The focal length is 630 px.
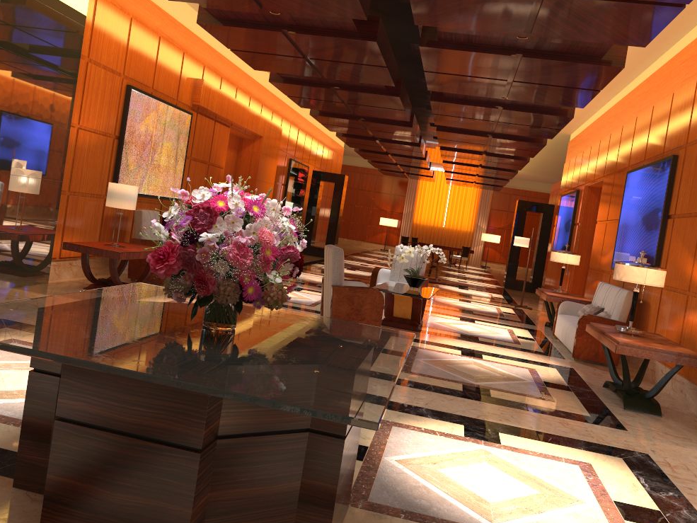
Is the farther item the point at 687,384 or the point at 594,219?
the point at 594,219

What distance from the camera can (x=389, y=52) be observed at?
800cm

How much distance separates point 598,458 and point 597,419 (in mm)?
1056

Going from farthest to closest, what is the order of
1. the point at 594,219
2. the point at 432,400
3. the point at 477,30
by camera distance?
the point at 594,219 > the point at 477,30 > the point at 432,400

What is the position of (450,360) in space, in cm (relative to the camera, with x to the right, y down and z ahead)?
(105, 102, 651)

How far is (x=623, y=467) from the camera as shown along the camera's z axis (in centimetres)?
404

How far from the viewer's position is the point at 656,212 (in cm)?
753

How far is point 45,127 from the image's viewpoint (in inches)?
264

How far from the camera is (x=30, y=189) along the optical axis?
6.66m

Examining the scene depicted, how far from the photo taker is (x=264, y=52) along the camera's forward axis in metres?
8.20

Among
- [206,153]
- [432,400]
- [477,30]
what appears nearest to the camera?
[432,400]

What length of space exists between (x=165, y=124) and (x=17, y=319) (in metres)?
7.55

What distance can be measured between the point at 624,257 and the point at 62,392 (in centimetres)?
809

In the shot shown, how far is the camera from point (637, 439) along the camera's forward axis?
4.71m

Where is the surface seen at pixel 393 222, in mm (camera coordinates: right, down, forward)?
(2027, -1775, 28482)

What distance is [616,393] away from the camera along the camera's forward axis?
6.18 m

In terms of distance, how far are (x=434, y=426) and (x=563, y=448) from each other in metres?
0.86

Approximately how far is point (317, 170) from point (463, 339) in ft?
36.7

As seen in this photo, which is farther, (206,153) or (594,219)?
(594,219)

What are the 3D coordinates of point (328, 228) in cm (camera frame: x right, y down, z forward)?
(-58, -98, 1829)

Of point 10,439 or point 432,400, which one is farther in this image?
point 432,400

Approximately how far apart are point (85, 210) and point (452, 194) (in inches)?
899

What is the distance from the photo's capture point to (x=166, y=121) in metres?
9.34
